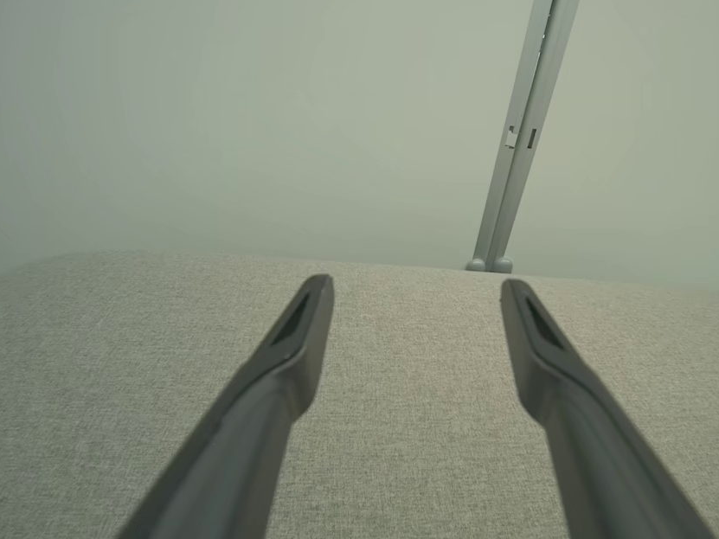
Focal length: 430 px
Query: The spot at 259,371 is how far from the camera? I need it in cm. No need to be exact.
Result: I'd say 8 centimetres.
Query: Is the spot at 703,433 nearer the camera than the spot at 42,174, or is it the reverse?
Result: The closer one is the spot at 703,433.
Query: depth of the spot at 514,118
I need it in cm. No need to be exact.
Result: Its depth is about 61 centimetres.
